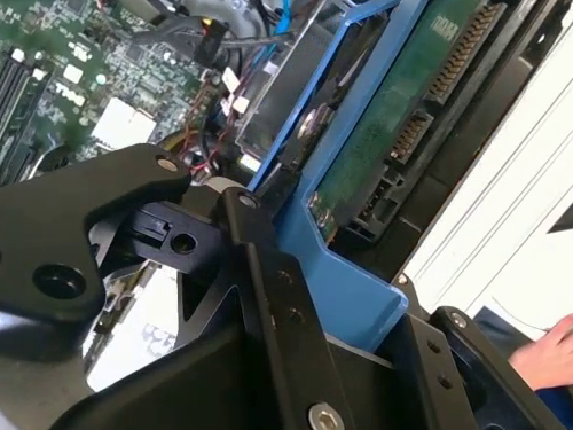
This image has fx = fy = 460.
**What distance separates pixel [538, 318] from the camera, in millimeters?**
753 mm

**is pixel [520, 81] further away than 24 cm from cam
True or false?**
False

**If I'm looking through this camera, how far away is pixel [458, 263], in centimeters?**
56.6 cm

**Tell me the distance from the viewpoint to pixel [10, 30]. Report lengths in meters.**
0.407 m

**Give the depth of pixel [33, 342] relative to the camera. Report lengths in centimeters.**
6.4 cm

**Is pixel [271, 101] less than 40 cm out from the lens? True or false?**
True

